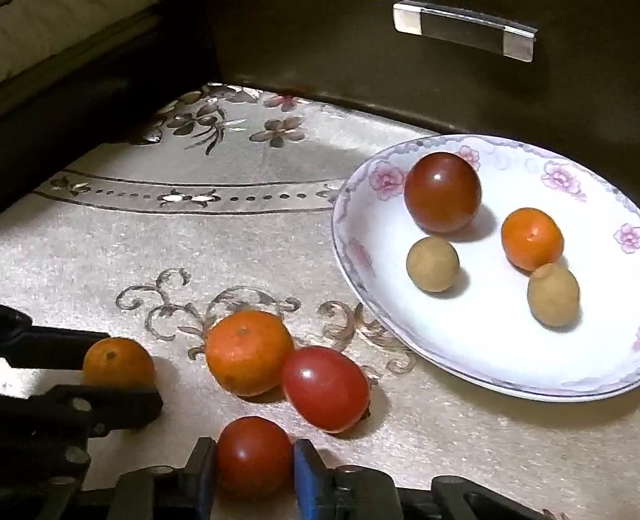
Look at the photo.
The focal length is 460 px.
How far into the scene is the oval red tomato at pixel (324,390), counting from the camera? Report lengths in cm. 15.3 cm
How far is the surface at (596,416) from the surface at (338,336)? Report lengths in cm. 12.3 cm
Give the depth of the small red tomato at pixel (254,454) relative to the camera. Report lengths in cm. 11.6 cm
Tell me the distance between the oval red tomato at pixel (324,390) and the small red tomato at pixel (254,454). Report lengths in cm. 4.3 cm
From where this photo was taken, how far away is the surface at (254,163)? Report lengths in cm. 30.6 cm
